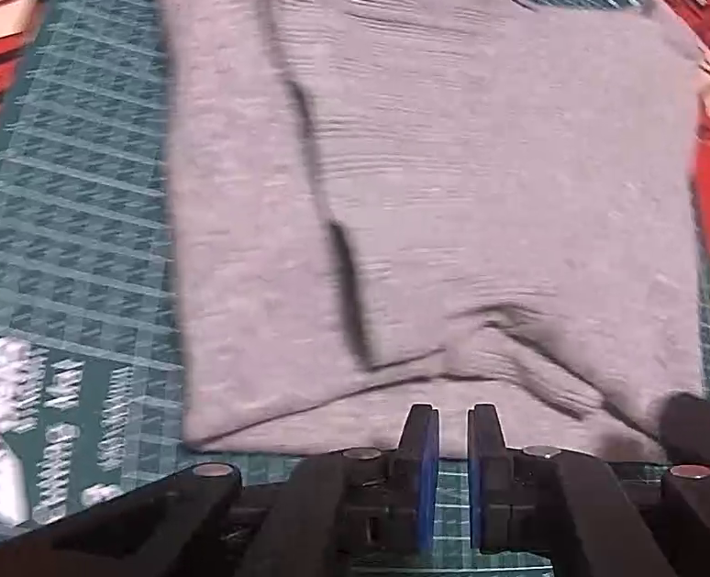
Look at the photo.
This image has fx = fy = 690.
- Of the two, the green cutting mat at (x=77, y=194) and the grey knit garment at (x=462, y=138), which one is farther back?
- The grey knit garment, I'd say.
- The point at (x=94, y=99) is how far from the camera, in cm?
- 19.7 centimetres from the camera.
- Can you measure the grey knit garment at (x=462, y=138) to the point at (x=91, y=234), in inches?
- Looks like 4.9 inches.
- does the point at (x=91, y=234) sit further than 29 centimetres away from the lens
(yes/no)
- No.
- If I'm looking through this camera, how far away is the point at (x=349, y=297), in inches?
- I'd estimate 7.6 inches.
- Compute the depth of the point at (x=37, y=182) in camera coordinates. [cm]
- The point at (x=37, y=182) sits about 18.1 centimetres away.
